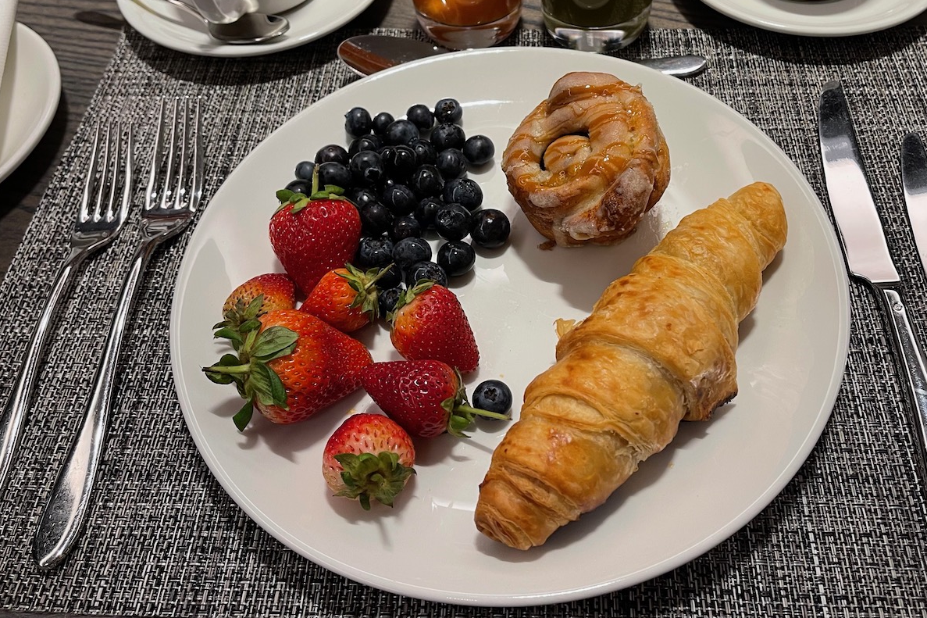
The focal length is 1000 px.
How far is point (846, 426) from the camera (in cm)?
39.2
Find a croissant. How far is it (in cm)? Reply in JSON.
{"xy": [633, 369], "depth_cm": 36.0}
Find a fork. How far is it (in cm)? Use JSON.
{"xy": [155, 228], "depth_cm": 46.7}
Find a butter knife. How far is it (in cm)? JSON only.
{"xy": [910, 359], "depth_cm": 40.1}
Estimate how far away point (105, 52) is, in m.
0.568
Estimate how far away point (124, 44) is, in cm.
57.0
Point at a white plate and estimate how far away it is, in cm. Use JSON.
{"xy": [522, 349], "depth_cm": 41.2}
